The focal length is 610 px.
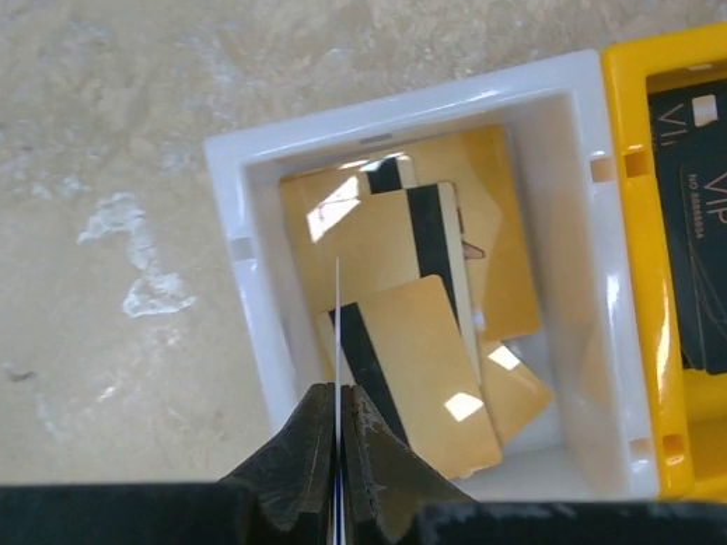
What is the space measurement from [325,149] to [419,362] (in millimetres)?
105

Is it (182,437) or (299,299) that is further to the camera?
(182,437)

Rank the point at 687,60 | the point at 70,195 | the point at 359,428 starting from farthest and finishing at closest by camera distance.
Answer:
the point at 70,195 > the point at 687,60 > the point at 359,428

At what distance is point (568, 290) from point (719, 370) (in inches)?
3.40

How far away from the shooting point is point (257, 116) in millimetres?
261

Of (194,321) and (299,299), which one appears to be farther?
(194,321)

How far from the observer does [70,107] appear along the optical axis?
0.262 m

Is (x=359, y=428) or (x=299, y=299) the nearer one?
(x=359, y=428)

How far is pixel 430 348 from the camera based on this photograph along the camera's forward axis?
25.1cm

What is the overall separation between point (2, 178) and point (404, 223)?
0.588 feet

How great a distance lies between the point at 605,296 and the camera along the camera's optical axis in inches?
7.50

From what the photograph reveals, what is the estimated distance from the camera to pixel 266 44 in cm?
25.7

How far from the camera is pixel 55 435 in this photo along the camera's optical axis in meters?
0.280

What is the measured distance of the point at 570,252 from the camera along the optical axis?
20.9 cm

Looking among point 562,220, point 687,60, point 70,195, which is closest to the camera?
point 687,60

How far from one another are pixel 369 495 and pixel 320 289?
0.572ft

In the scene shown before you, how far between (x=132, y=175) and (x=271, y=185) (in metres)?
0.085

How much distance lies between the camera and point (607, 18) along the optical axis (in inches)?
9.98

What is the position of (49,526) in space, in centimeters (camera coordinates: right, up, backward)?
(-1.7, -1.4, -3.1)

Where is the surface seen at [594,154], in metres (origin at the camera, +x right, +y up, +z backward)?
(0.068, 0.035, -0.184)

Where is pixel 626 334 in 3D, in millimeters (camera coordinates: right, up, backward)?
(82, -19, -191)

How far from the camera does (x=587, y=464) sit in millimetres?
239

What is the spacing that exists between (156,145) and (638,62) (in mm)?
189
